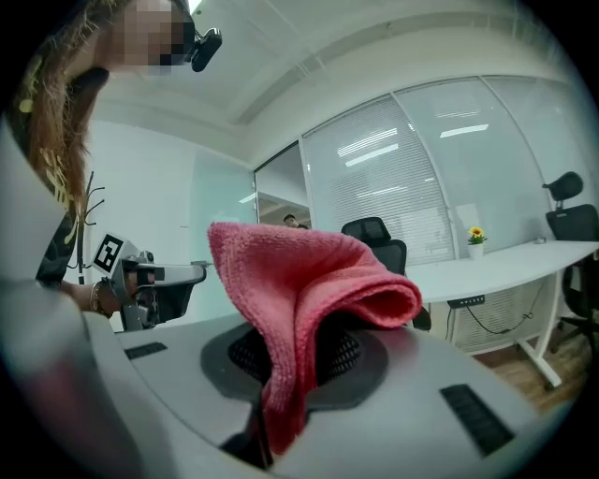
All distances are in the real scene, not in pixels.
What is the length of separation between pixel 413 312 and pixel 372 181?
122.9cm

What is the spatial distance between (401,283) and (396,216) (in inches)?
43.77

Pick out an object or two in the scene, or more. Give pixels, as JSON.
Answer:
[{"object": "pink cloth", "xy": [309, 272]}]

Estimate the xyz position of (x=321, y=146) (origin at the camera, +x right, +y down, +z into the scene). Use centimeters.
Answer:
(22.3, -95.2, 134.9)

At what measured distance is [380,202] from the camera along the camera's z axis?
3.327ft

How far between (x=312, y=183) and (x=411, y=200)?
3.019ft

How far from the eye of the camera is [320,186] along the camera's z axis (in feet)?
4.406

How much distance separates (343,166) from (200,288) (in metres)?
1.860

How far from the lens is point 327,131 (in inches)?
51.60

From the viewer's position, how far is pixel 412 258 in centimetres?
85.8

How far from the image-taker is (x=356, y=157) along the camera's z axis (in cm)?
113.4

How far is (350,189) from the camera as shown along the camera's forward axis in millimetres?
1165

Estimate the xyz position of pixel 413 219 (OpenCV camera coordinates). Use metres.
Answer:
(0.820, -0.119, 0.866)

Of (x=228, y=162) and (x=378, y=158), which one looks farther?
(x=228, y=162)

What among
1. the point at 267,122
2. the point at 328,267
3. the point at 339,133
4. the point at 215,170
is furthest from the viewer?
the point at 267,122

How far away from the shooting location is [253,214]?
6.224 feet

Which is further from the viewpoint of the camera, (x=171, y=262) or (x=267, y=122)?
(x=267, y=122)

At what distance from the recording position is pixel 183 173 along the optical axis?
123.2 centimetres
